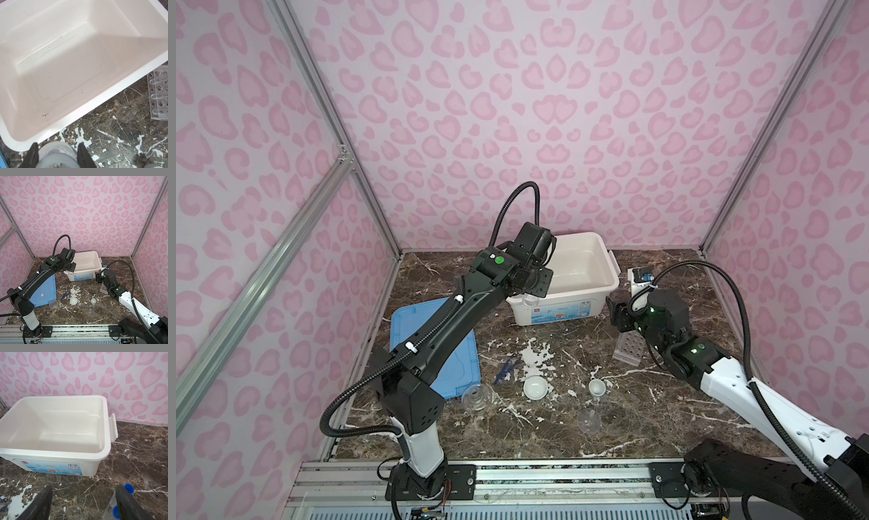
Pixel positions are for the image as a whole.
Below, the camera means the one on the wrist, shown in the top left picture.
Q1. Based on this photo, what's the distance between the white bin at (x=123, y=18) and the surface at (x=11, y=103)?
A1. roughly 29.3 cm

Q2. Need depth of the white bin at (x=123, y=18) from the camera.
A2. Maybe 29.3 cm.

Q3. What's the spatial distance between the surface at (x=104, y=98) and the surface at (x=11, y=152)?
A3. Just about 29.9 cm.

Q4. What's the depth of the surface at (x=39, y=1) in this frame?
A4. Its depth is about 23.3 cm.

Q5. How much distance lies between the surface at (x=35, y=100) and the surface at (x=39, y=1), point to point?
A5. Roughly 23.7 cm.

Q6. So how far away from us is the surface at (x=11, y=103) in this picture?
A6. 21.8 cm from the camera.

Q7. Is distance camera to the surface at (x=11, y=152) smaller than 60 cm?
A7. Yes.

